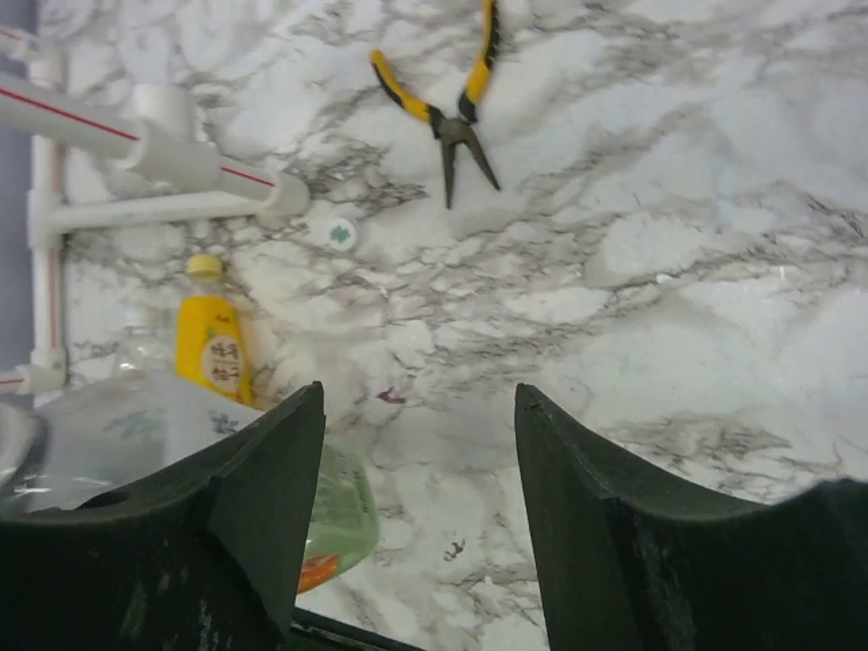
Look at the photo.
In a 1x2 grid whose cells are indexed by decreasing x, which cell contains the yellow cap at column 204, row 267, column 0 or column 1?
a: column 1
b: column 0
a
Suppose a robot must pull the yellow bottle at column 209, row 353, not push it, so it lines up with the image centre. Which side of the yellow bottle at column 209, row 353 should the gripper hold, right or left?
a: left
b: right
b
